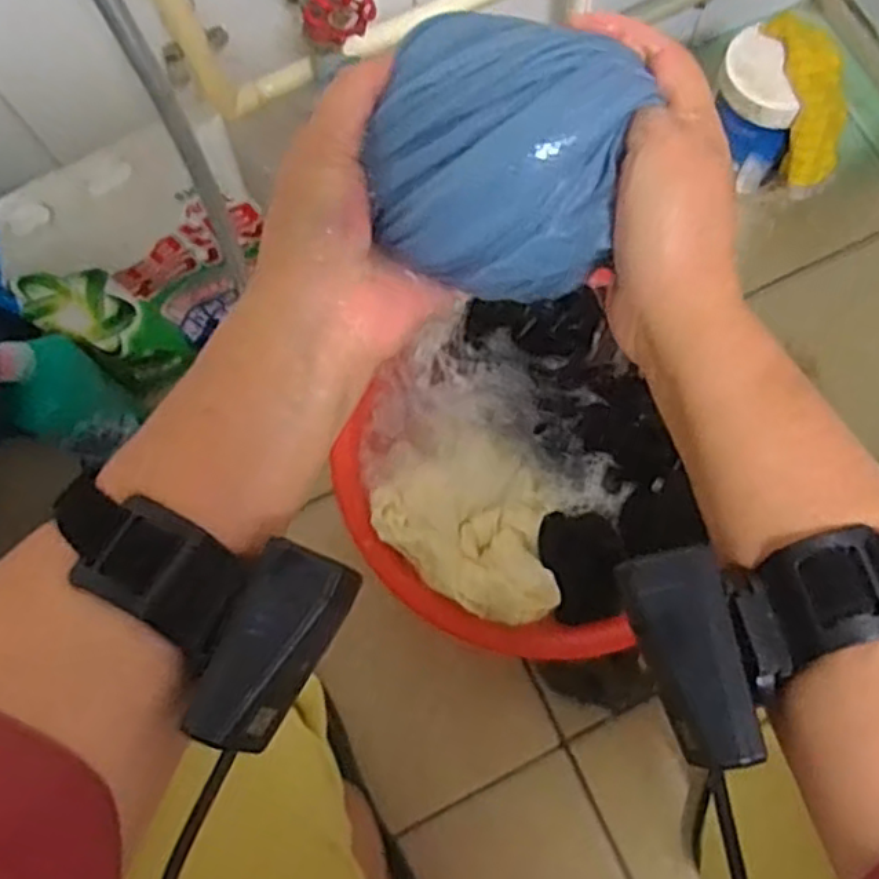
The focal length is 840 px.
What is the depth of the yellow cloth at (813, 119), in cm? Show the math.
Edge pixels: (793, 11), (814, 187)
Actual size ≈ 17.1 cm
Apparent size = √((814 − 793)² + (187 − 11)²) = 177 px
Distance from the camera = focal length × actual size / apparent size = 840 × 17.1 / 177 = 81.2 cm
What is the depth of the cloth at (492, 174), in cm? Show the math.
Edge pixels: (549, 23), (464, 292)
Actual size ≈ 11.6 cm
Apparent size = √((549 − 464)² + (292 − 23)²) = 282 px
Distance from the camera = focal length × actual size / apparent size = 840 × 11.6 / 282 = 34.6 cm
